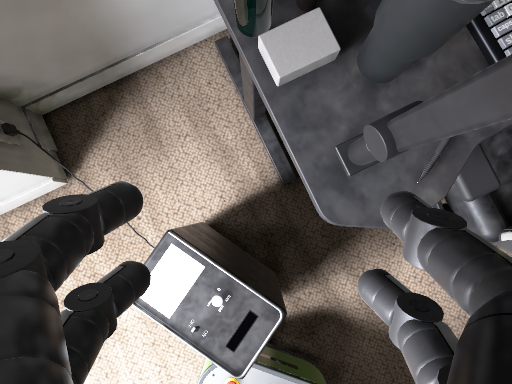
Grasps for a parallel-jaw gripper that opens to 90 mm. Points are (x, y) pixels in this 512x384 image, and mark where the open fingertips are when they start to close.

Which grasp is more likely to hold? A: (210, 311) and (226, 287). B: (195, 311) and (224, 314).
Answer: A

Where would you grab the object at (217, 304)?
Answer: [[209, 300], [228, 298]]

